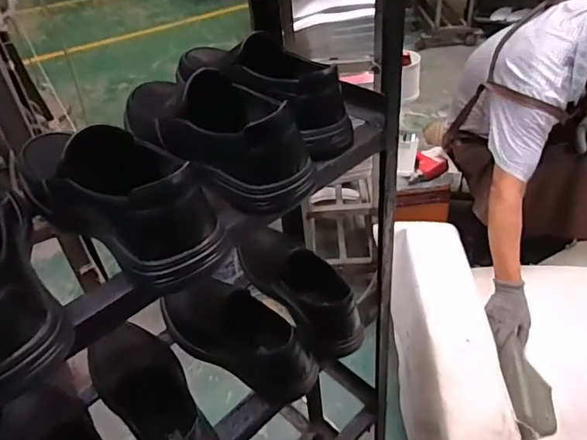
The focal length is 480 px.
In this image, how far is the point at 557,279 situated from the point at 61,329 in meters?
1.374

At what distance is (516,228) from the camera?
1.157 metres

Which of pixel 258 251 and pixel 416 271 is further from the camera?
pixel 416 271

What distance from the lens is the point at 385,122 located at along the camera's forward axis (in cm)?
52.0

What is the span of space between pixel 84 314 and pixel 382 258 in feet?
1.362

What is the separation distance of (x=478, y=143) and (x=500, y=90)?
23.3 cm

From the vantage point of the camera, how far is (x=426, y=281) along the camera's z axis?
119.1cm

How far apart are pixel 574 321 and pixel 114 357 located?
3.620ft

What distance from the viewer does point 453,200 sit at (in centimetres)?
165.7

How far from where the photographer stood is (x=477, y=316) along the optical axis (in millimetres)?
1119

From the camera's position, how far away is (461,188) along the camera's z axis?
1662 millimetres

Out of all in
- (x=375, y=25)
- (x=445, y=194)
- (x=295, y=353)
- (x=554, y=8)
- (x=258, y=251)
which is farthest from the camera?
(x=445, y=194)

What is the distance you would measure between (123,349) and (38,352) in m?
0.360

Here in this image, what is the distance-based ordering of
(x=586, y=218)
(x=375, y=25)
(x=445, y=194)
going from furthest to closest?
(x=445, y=194) → (x=586, y=218) → (x=375, y=25)

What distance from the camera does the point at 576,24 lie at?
3.689ft

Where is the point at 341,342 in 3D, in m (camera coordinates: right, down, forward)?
(0.064, 0.160, 0.649)

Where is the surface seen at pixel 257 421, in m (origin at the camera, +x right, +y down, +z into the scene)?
(-0.044, 0.243, 0.603)

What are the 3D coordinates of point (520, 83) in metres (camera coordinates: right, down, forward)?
(0.564, -0.341, 1.169)

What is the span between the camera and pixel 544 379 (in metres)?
1.114

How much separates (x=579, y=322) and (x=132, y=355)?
1.082 meters

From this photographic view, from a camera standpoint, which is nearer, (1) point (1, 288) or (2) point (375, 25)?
(1) point (1, 288)

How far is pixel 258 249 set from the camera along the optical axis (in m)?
0.755

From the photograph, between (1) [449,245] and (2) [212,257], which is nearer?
(2) [212,257]
